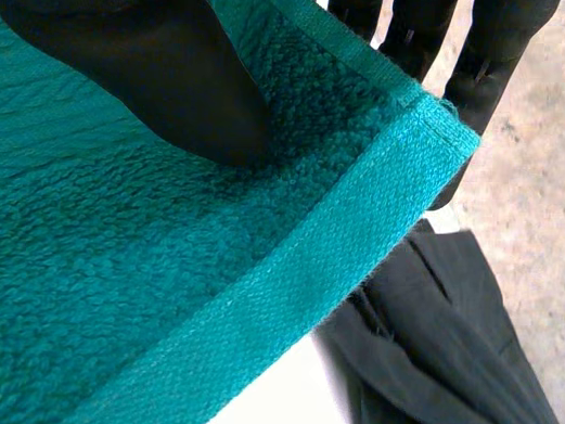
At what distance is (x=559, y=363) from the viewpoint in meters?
0.577

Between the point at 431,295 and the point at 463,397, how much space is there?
5.2 cm

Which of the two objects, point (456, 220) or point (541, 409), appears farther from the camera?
point (456, 220)

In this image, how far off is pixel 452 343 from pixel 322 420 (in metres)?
0.075

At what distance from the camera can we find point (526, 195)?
0.536 meters

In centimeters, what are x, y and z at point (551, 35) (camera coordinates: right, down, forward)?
(31.2, -20.5, 47.3)

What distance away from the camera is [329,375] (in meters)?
0.229

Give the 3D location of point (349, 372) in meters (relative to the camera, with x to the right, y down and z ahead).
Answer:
(0.035, 0.084, 0.226)

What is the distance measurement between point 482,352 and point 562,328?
0.451 metres

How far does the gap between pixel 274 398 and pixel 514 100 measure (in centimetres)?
48.2

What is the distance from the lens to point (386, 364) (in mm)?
203

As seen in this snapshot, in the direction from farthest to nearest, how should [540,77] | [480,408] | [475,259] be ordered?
[540,77]
[475,259]
[480,408]

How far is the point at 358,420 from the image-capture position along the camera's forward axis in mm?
228

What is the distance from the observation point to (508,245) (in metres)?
0.564

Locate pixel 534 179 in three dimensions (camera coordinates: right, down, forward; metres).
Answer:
(0.319, -0.041, 0.525)

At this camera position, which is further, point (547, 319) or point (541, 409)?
point (547, 319)

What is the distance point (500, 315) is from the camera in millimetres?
334

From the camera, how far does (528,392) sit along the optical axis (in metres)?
0.219

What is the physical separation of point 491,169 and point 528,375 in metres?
0.296

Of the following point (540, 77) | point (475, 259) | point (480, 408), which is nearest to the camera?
point (480, 408)

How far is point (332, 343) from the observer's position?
0.739ft

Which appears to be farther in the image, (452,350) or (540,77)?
(540,77)

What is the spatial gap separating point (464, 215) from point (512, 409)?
420 millimetres
